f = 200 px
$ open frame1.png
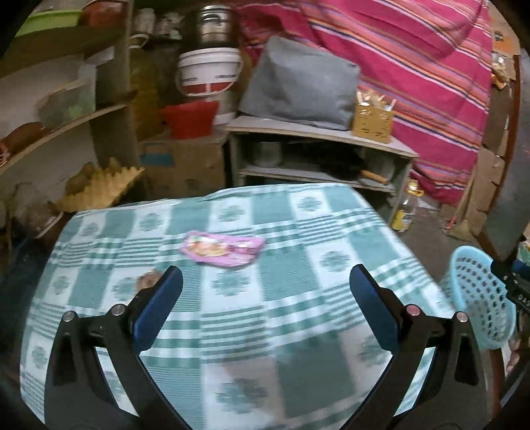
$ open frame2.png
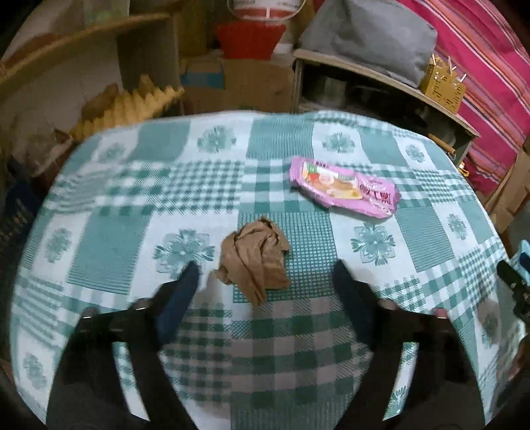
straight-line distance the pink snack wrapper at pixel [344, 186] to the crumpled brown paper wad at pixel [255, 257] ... 4.6 inches
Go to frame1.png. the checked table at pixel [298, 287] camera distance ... 10.1 inches
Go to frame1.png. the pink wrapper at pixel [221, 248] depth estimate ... 11.5 inches
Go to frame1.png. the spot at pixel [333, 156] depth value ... 33.4 inches
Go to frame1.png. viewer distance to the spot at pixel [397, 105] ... 32.0 inches
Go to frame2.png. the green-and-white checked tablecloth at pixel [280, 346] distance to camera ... 4.2 inches
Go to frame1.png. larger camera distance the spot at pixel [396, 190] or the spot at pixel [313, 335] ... the spot at pixel [396, 190]
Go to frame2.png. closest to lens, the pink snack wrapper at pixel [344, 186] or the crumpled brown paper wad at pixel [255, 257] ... the crumpled brown paper wad
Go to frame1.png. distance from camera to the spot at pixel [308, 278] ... 10.6 inches
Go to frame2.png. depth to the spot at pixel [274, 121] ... 9.9 inches
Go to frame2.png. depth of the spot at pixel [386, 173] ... 8.9 inches
